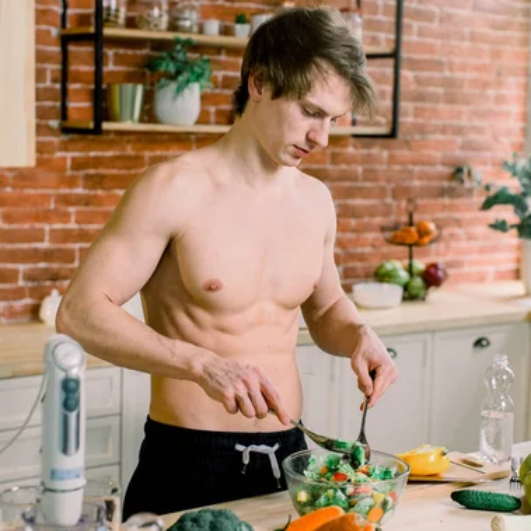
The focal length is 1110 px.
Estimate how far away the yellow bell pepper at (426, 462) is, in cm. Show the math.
Edge pixels: (398, 456), (448, 456)
Physical size ≈ 10.7 cm
Size in the image = 448 − 398 = 50 px
Depth = focal length × physical size ÷ size in the image = 1110 × 10.7 ÷ 50 = 237.5 cm
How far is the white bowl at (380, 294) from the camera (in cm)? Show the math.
Edge pixels: (351, 295), (403, 295)
Physical size ≈ 20.4 cm
Size in the image = 403 − 351 = 52 px
Depth = focal length × physical size ÷ size in the image = 1110 × 20.4 ÷ 52 = 435.5 cm
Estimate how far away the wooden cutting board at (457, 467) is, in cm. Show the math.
Edge pixels: (412, 471), (509, 473)
Physical size ≈ 21.1 cm
Size in the image = √((509 − 412)² + (473 − 471)²) = 97 px
Depth = focal length × physical size ÷ size in the image = 1110 × 21.1 ÷ 97 = 241.5 cm
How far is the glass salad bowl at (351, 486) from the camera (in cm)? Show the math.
Edge pixels: (282, 466), (407, 481)
Physical size ≈ 23.2 cm
Size in the image = √((407 − 282)² + (481 − 466)²) = 126 px
Depth = focal length × physical size ÷ size in the image = 1110 × 23.2 ÷ 126 = 204.4 cm
